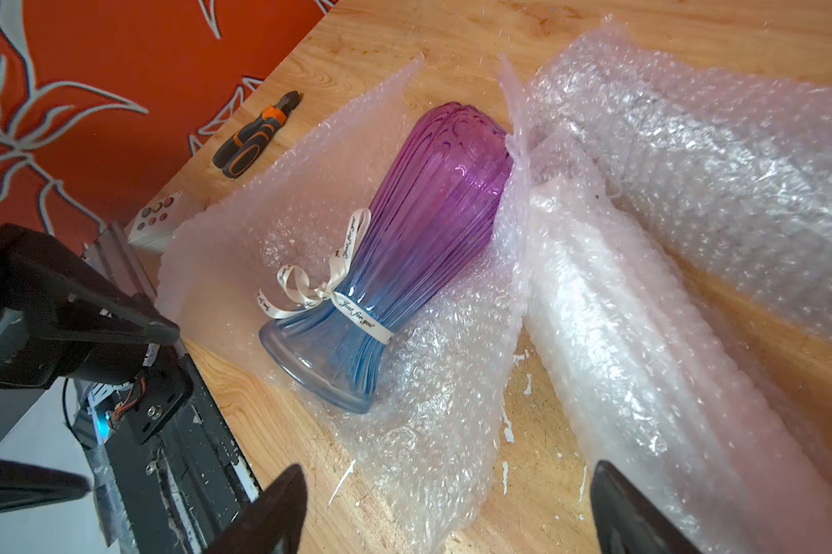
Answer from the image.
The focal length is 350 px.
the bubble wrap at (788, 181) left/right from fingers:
right: 6.4 inches
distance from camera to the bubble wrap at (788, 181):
6.6 inches
